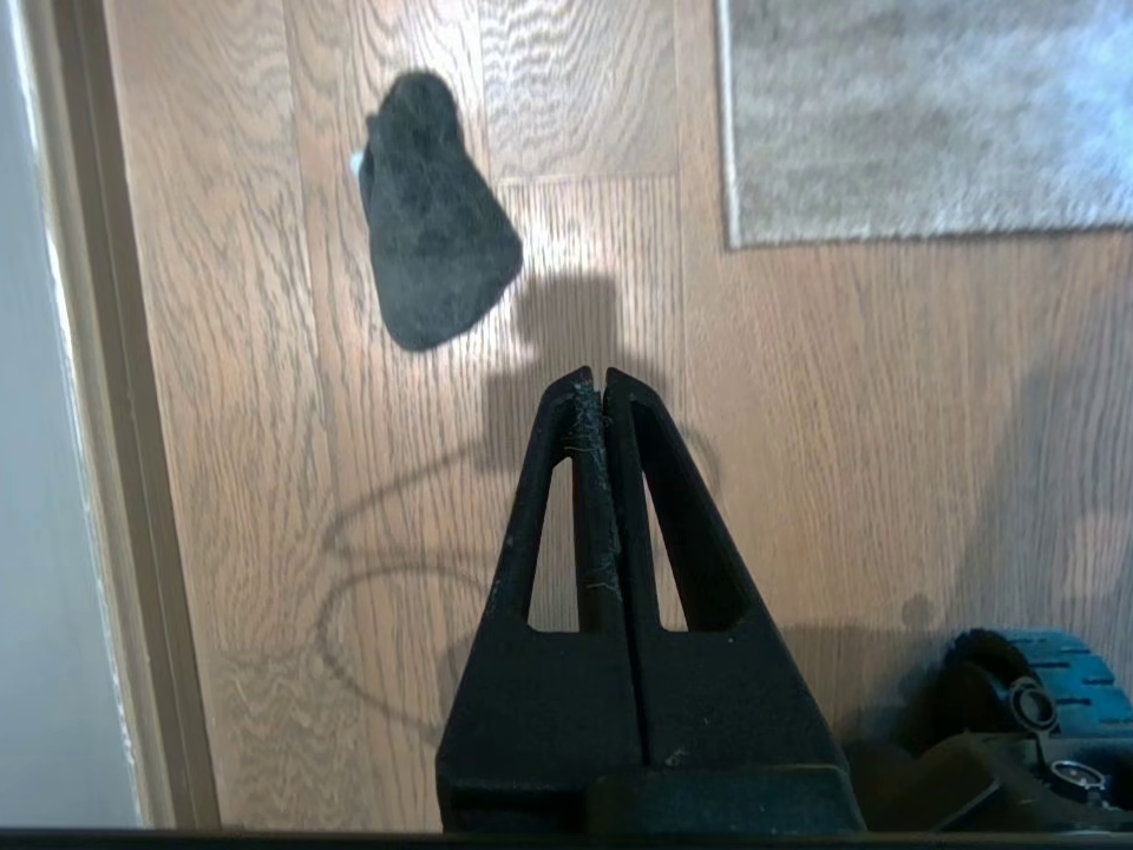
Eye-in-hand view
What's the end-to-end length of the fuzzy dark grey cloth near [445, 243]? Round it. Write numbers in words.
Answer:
fourteen centimetres
